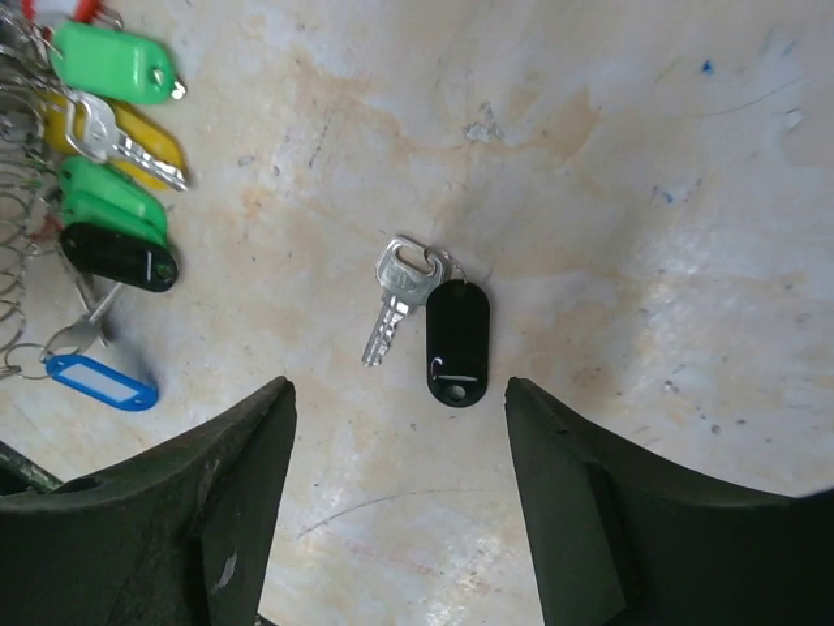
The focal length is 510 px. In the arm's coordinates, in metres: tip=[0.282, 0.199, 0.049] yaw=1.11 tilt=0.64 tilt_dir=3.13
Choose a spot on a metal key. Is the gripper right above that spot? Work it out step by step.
Metal key: pixel (407, 286)
Where the gripper would land: (435, 346)
Error right in the picture ~ -0.012 m
Error up in the picture ~ 0.020 m
Picture right, in the arm's axes = (cos(yaw), sin(yaw)) = (cos(1.11), sin(1.11)) = (0.445, 0.896)
Picture up, in the arm's axes = (-sin(yaw), cos(yaw)) = (-0.896, 0.445)
Move = error right * picture right + error up * picture up = -0.012 * (0.445, 0.896) + 0.020 * (-0.896, 0.445) = (-0.023, -0.002) m
Goal = tip + move = (0.282, 0.199) + (-0.023, -0.002) = (0.259, 0.197) m
Distance to move = sqrt((-0.023)**2 + (-0.002)**2) = 0.023 m
Lined up (within 0.02 m)? 0.023 >= 0.02, so no
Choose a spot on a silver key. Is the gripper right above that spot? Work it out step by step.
Silver key: pixel (76, 338)
Where the gripper would land: (435, 346)
Error right in the picture ~ -0.156 m
Error up in the picture ~ -0.012 m
Picture right, in the arm's axes = (cos(yaw), sin(yaw)) = (cos(1.11), sin(1.11)) = (0.445, 0.896)
Picture up, in the arm's axes = (-sin(yaw), cos(yaw)) = (-0.896, 0.445)
Move = error right * picture right + error up * picture up = -0.156 * (0.445, 0.896) + (-0.012) * (-0.896, 0.445) = (-0.059, -0.145) m
Goal = tip + move = (0.282, 0.199) + (-0.059, -0.145) = (0.223, 0.054) m
Distance to move = sqrt((-0.059)**2 + (-0.145)**2) = 0.157 m
Lined up (within 0.02 m)? 0.157 >= 0.02, so no
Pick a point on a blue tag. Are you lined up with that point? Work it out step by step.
Blue tag: pixel (80, 372)
Where the gripper would land: (435, 346)
Error right in the picture ~ -0.152 m
Error up in the picture ~ -0.025 m
Picture right, in the arm's axes = (cos(yaw), sin(yaw)) = (cos(1.11), sin(1.11)) = (0.445, 0.896)
Picture up, in the arm's axes = (-sin(yaw), cos(yaw)) = (-0.896, 0.445)
Move = error right * picture right + error up * picture up = -0.152 * (0.445, 0.896) + (-0.025) * (-0.896, 0.445) = (-0.045, -0.147) m
Goal = tip + move = (0.282, 0.199) + (-0.045, -0.147) = (0.237, 0.052) m
Distance to move = sqrt((-0.045)**2 + (-0.147)**2) = 0.154 m
Lined up (within 0.02 m)? 0.154 >= 0.02, so no
